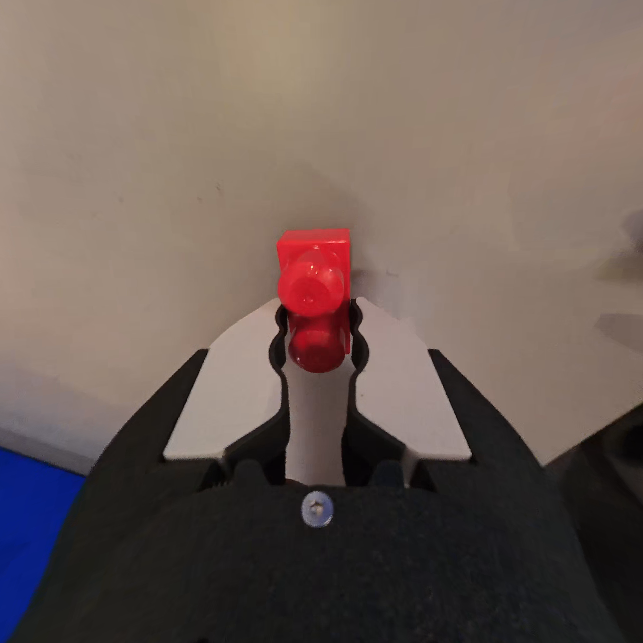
Between the spot at pixel (626,263) and the spot at pixel (214,47), what's closest to the camera?
spot at pixel (214,47)
Is the spot at pixel (530,398) nearer to the camera than the spot at pixel (585,12), or the other way round?
spot at pixel (585,12)
How far away does the spot at pixel (362,136) sit from the point where this was shot? Give it in metres. Leave out the unit.
0.129
Give the depth of the spot at pixel (331,260) relative to the camera. Give it in metres. Leave out the unit.
0.112
distance camera the spot at pixel (82,51)
Give it in metres. Leave out the unit.
0.115
How distant is the spot at pixel (82,51) from the spot at pixel (214,47)? Give it in metres. Leave out the unit.
0.056
Any idea how far the spot at pixel (331,260) is from the spot at pixel (626,263)? Give it in metres. Leave out the unit.
0.175
